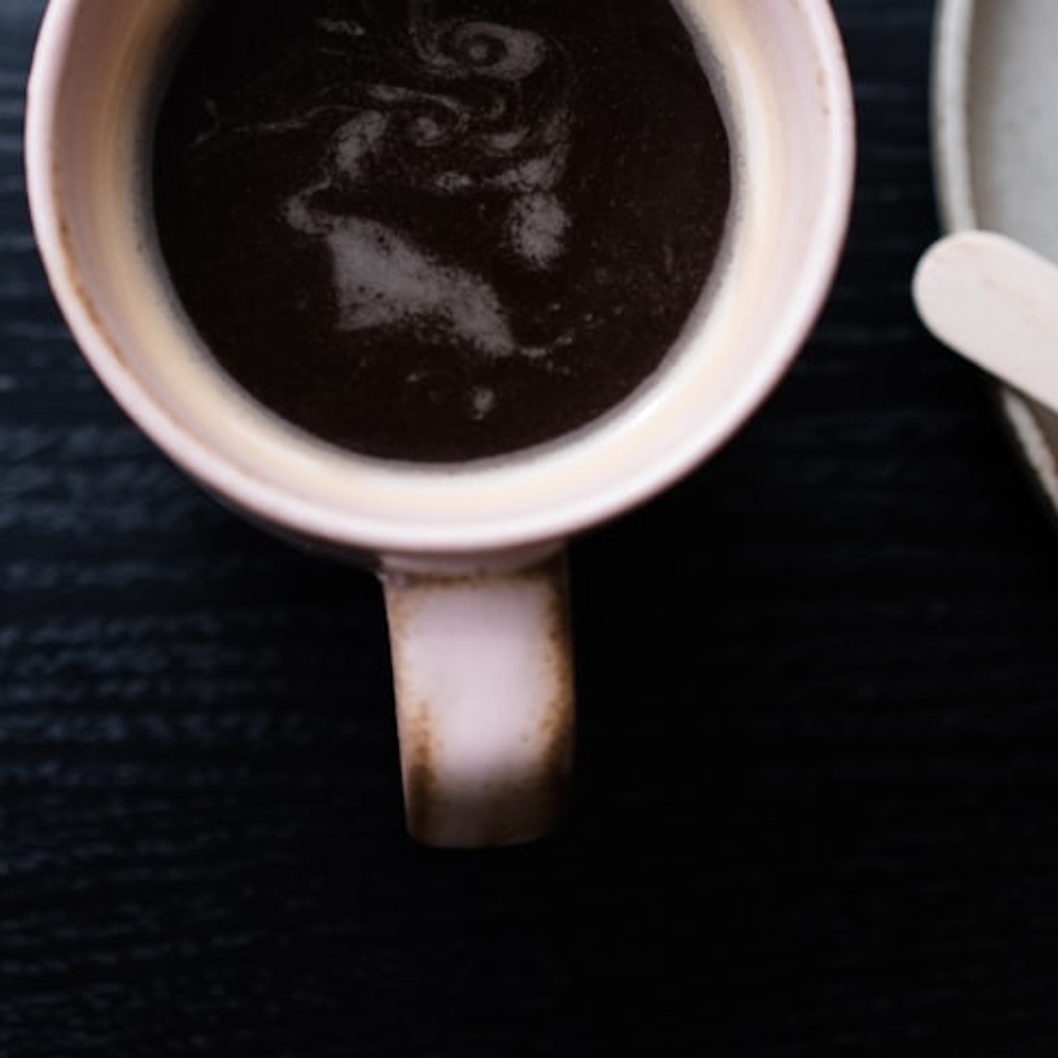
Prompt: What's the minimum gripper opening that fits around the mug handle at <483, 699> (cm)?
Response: About 1.8 cm.

